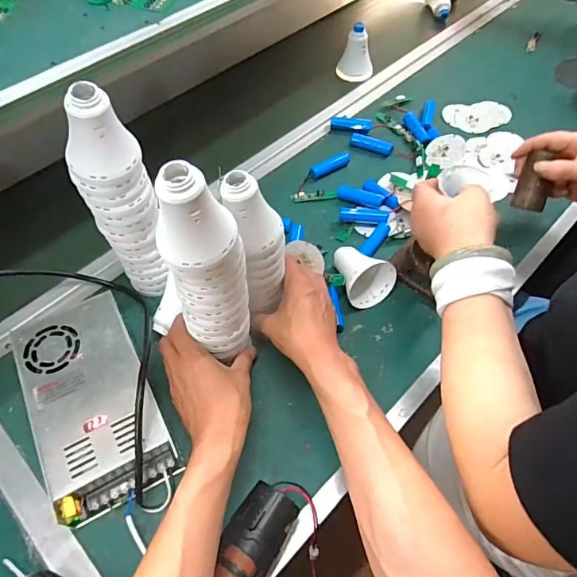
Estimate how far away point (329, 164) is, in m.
0.686
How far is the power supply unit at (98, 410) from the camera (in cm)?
47.8
